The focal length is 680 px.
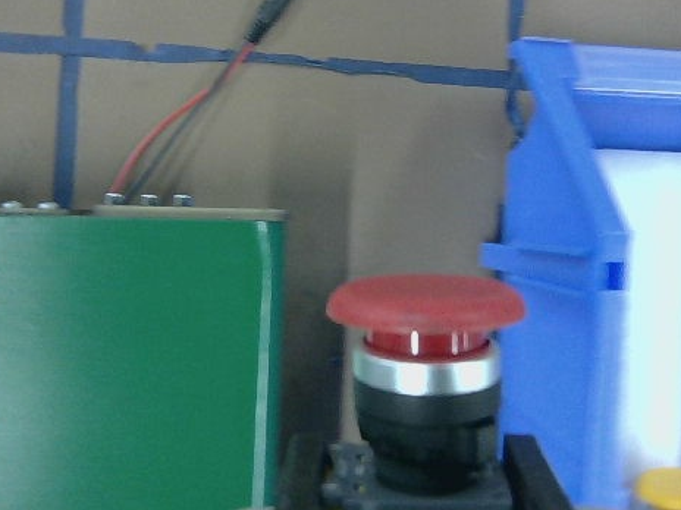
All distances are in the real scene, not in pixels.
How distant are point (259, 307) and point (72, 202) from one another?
0.414 ft

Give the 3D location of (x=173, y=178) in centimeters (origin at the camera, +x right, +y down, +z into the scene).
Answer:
(-8.8, -4.1, 36.1)

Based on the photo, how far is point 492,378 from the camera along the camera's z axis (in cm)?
14.0

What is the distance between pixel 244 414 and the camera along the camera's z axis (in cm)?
30.5

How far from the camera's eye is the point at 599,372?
0.812 ft

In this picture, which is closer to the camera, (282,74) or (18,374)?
(18,374)

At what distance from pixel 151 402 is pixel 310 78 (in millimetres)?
184

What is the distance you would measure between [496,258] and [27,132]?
0.819 feet

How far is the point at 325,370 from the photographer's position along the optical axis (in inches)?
14.84

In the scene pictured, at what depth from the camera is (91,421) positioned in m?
0.298

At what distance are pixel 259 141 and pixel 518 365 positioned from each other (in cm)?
17.8

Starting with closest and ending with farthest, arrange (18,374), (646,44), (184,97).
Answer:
1. (18,374)
2. (184,97)
3. (646,44)

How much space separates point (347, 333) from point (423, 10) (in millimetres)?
182

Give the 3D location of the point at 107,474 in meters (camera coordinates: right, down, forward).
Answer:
(-0.100, 0.094, 0.300)

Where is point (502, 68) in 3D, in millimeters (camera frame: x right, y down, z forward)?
(91, -105, 377)

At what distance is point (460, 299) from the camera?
14.1 centimetres

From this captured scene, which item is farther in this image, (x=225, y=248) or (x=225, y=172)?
(x=225, y=172)

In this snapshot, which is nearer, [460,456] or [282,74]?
[460,456]

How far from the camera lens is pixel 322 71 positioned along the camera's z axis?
0.366 meters

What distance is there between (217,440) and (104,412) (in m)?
0.050

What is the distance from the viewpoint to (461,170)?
1.243 ft

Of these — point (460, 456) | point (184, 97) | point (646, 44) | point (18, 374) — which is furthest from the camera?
point (646, 44)

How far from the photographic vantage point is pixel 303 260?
0.372m
